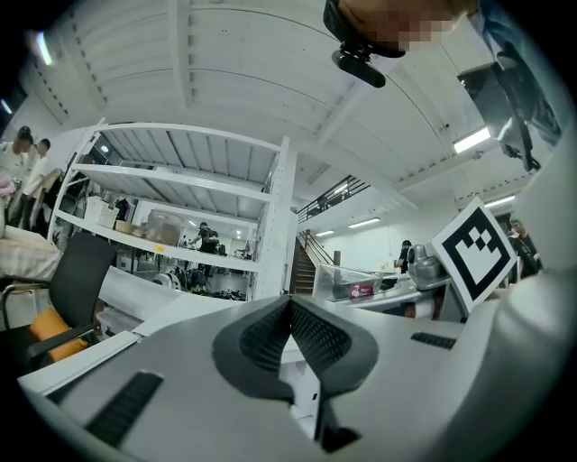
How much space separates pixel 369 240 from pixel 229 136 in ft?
14.740

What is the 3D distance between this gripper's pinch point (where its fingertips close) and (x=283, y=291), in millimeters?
3299

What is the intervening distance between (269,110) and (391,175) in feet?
8.063

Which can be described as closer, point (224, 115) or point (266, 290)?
point (266, 290)

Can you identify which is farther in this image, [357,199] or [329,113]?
[357,199]

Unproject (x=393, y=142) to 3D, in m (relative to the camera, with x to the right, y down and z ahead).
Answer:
(1.568, -1.319, 1.525)

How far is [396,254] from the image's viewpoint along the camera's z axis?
315.0cm

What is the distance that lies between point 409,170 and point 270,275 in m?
2.953

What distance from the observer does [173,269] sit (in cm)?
161.3

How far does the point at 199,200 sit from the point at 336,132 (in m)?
1.955

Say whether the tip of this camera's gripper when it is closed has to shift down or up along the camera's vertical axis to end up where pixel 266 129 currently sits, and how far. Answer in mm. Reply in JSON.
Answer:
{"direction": "up", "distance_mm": 1374}

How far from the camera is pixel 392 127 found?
1.314 m

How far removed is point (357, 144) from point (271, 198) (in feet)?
6.169

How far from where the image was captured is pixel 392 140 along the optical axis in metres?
1.500

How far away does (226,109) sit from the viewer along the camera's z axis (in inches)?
54.26

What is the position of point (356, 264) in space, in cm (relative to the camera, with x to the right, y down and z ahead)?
(226.9, 115.8, 420.0)

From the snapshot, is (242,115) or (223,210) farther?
(242,115)

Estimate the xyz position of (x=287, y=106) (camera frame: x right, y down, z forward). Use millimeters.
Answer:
(-18, -1569, 1382)

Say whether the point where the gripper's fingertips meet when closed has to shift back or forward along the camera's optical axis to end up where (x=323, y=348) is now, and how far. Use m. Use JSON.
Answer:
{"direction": "back", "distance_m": 0.046}

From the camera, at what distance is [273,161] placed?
3.489 ft

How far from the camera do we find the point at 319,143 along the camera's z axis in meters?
1.685

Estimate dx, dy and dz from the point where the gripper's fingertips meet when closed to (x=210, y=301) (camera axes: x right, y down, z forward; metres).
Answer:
(-0.237, 0.157, 0.232)

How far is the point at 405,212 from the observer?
3081mm

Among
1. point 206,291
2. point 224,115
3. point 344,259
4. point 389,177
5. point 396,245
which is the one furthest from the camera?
point 344,259

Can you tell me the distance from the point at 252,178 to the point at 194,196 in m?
0.627

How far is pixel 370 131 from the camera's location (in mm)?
1485

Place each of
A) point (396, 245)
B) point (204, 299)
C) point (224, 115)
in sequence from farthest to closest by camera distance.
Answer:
point (396, 245), point (224, 115), point (204, 299)
